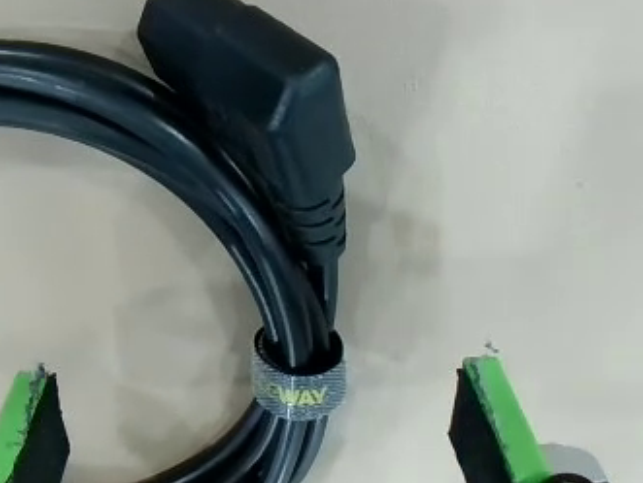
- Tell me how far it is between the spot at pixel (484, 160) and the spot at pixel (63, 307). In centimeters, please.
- 9.9 cm.
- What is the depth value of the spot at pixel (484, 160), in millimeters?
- 147 mm.
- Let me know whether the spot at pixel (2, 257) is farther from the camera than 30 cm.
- No.
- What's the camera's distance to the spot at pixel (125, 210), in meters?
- 0.143 m.
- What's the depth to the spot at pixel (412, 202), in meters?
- 0.149 m.
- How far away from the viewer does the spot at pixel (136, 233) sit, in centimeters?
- 14.6 cm.
